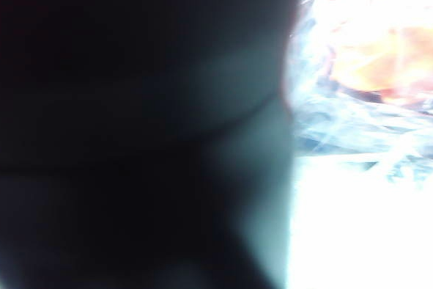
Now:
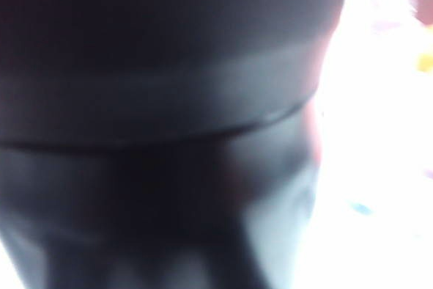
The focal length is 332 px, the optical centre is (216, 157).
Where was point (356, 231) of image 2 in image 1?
[308, 161]
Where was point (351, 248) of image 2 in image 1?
[304, 176]
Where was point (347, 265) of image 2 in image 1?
[302, 191]
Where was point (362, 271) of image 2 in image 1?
[316, 193]
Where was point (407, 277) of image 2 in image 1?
[358, 191]
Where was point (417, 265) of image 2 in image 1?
[366, 178]
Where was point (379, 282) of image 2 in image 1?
[332, 200]
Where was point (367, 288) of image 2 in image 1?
[322, 206]
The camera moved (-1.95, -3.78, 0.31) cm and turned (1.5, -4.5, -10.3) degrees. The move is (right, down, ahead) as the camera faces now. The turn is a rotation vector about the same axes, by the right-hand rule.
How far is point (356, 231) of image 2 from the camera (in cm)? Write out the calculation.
Match in image 1: (308, 161)
Lens distortion: small
Without the rotation = (308, 161) rotated by (-1.5, 4.5, 10.3) degrees = (334, 189)
Shift in y = 189 − 231 = -42 px
Pixels from centre = 189 − 157 = 32 px
Depth = (focal length × move down − pixels from centre × move ahead) / shift = (332 × (-3.78) − 32 × 0.31) / (-42) = (-1254.96 − 9.92) / (-42) = -1264.88 / (-42) = 30.1 cm
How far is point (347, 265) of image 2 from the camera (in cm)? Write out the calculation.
Match in image 1: (302, 191)
Lens distortion: small
Without the rotation = (302, 191) rotated by (-1.5, 4.5, 10.3) degrees = (322, 218)
Shift in y = 218 − 265 = -47 px
Pixels from centre = 218 − 157 = 61 px
Depth = (focal length × move down − pixels from centre × move ahead) / shift = (332 × (-3.78) − 61 × 0.31) / (-47) = (-1254.96 − 18.91) / (-47) = -1273.87 / (-47) = 27.1 cm
